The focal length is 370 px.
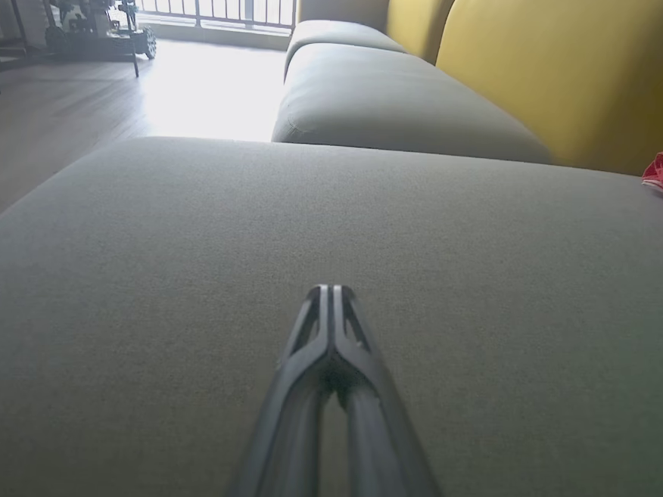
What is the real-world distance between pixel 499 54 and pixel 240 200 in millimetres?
1052

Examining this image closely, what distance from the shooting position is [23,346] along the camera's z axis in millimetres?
207

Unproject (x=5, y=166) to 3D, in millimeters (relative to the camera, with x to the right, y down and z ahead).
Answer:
(-1061, -270, 1173)

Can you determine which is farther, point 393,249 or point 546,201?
point 546,201

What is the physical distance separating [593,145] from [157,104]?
1.863 meters

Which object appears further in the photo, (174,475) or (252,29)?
(252,29)

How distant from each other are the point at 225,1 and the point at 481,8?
309.9 cm

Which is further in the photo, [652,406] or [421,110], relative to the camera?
[421,110]

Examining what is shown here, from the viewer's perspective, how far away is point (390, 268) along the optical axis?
288 mm

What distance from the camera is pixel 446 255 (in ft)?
1.005

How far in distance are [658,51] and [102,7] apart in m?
3.092

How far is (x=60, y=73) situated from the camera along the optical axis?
83.58 inches

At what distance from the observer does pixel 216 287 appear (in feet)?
0.836

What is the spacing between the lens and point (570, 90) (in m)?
0.766

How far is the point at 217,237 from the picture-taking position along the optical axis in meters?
0.299

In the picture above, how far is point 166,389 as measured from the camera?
197mm

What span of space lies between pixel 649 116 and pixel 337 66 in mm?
738

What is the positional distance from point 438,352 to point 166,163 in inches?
13.88

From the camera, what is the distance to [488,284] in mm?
283

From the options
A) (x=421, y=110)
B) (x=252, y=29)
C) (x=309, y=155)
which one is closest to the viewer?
(x=309, y=155)

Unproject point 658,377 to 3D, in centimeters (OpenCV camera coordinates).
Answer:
(21.7, 8.5, 23.4)

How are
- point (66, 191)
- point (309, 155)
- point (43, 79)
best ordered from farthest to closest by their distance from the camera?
point (43, 79)
point (309, 155)
point (66, 191)

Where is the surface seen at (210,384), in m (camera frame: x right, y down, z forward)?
(-0.067, 0.076, 0.202)
